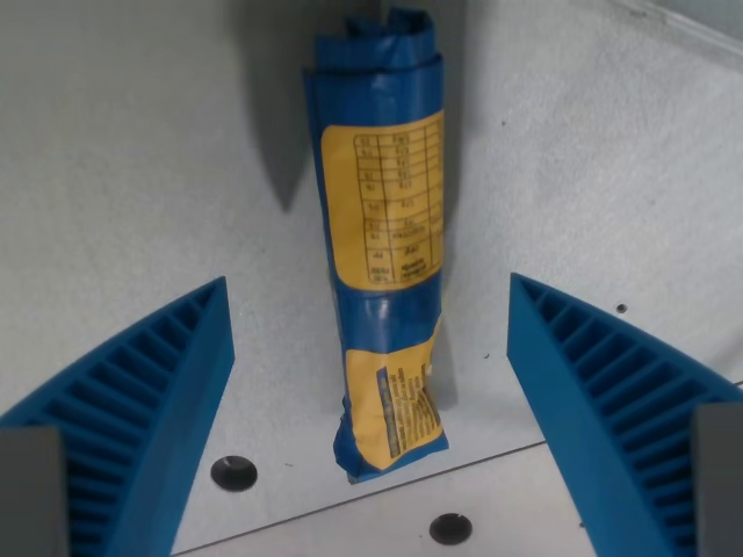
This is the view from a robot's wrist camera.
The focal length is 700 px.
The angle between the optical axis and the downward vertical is 28 deg.
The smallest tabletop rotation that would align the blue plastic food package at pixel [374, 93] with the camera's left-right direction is 86 deg.
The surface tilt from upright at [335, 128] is 52 deg.
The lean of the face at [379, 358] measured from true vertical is 82 deg.
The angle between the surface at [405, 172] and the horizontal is 15 deg.
